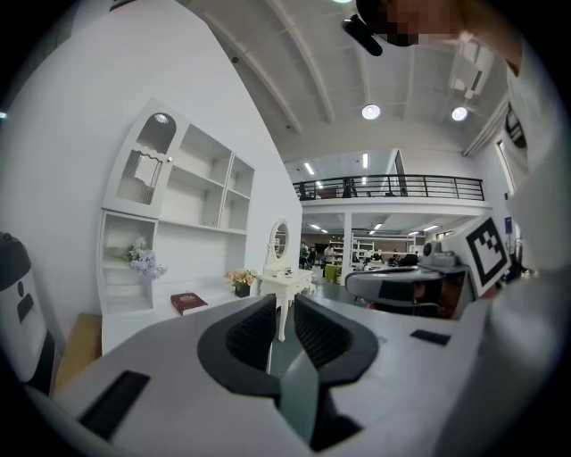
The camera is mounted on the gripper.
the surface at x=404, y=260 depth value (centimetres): 227
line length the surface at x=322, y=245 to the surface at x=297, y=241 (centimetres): 359
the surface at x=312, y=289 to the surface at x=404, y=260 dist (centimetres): 209
